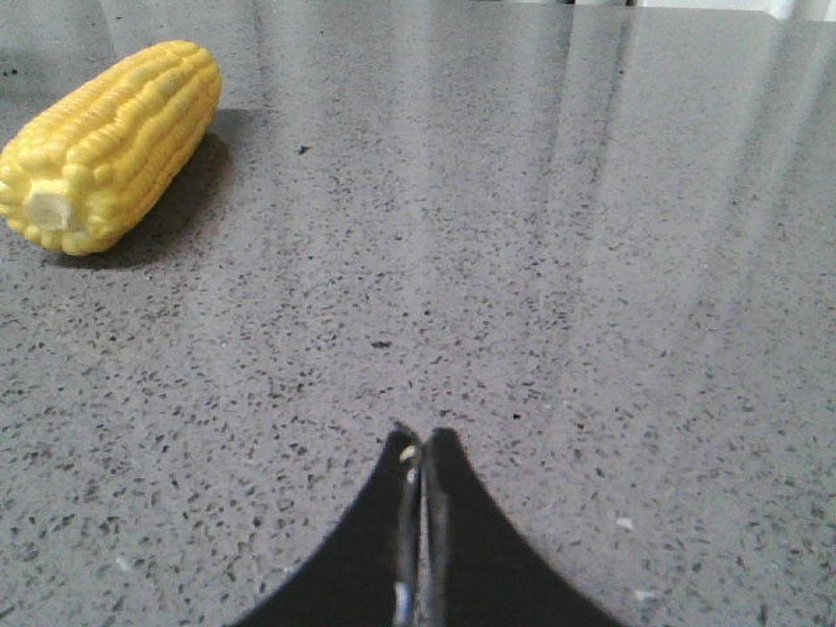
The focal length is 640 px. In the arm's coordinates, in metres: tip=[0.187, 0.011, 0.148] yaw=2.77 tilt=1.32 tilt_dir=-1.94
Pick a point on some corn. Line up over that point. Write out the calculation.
Corn: at (94, 162)
Where the gripper would land: (427, 598)
Gap right in the image: about -0.109 m
Gap up in the image: about 0.128 m
Image right, in the arm's axes = (cos(yaw), sin(yaw)) = (cos(2.77), sin(2.77)) = (-0.932, 0.363)
Image up, in the arm's axes = (-sin(yaw), cos(yaw)) = (-0.363, -0.932)
Move = gap right * image right + gap up * image up = -0.109 * (-0.932, 0.363) + 0.128 * (-0.363, -0.932) = (0.055, -0.159) m
Target = tip + move = (0.187, 0.011) + (0.055, -0.159) = (0.242, -0.148) m
Length of the move = sqrt(0.055^2 + (-0.159)^2) = 0.168 m
Lined up before the move (within 0.02 m)? 0.168 >= 0.02, so no
